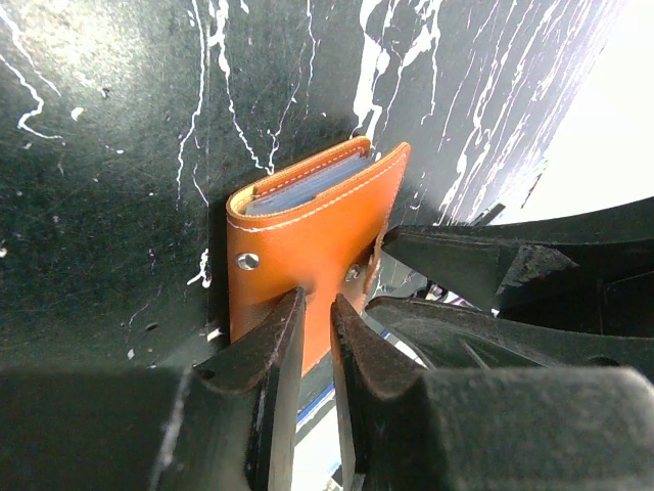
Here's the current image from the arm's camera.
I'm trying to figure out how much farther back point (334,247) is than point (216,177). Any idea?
approximately 3.7 cm

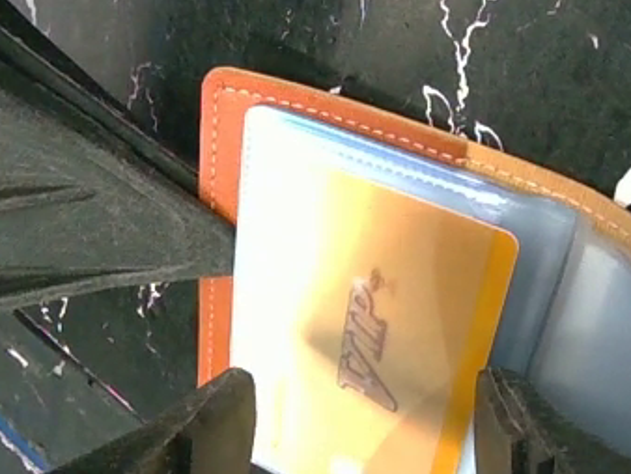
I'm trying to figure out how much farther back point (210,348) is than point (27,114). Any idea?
approximately 4.2 cm

